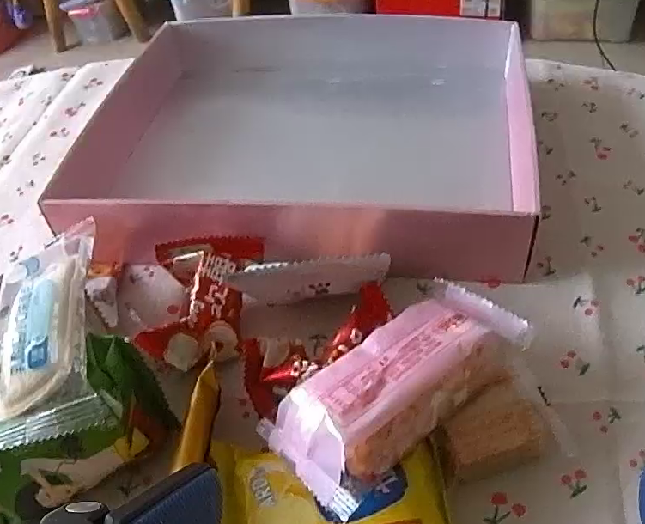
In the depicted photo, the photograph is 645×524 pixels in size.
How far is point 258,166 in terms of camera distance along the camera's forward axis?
384mm

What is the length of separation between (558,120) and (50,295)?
0.32m

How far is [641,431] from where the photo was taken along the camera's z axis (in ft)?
0.78

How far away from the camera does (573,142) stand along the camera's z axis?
0.37m

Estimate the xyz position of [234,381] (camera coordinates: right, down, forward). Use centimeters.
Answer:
(-4.0, 5.3, 28.4)

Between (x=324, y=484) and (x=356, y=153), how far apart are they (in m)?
0.23

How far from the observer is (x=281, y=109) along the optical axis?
0.42 m

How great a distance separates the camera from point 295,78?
1.469 ft

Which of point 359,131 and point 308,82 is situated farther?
point 308,82

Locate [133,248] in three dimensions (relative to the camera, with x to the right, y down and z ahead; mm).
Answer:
(-99, -8, 324)

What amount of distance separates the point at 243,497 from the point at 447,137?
0.832 ft

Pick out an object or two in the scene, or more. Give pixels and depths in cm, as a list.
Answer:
- pink box (293, 230): 29.7 cm

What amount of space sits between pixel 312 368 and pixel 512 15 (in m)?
1.04

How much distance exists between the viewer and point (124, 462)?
239 mm

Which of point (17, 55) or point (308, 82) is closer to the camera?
point (308, 82)

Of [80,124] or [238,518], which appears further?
[80,124]

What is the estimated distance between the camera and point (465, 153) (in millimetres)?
374

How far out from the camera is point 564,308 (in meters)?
0.29
